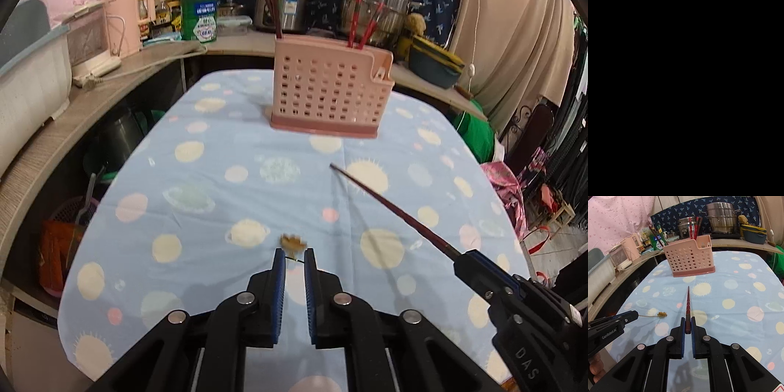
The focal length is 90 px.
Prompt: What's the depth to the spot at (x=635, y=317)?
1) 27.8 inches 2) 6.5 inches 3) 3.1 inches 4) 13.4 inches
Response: 2) 6.5 inches

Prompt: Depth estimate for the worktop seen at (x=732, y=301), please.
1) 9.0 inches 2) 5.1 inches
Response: 1) 9.0 inches

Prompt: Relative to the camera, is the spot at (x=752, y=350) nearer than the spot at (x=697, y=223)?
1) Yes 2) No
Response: 1) Yes

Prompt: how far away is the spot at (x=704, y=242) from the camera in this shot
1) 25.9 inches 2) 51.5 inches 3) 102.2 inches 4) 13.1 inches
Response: 4) 13.1 inches

